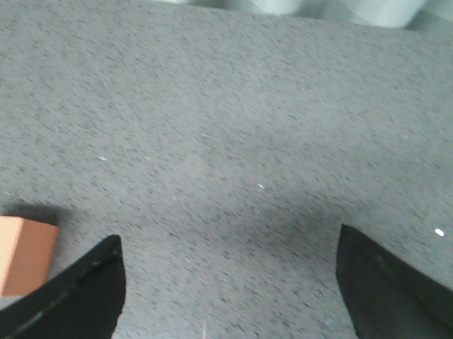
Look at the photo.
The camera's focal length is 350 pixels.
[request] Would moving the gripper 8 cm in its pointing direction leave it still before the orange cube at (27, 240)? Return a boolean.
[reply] True
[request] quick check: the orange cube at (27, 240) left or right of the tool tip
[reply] Left.
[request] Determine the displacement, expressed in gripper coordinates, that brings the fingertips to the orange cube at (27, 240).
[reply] Left 15.8 cm, down 8.4 cm and forward 13.7 cm.
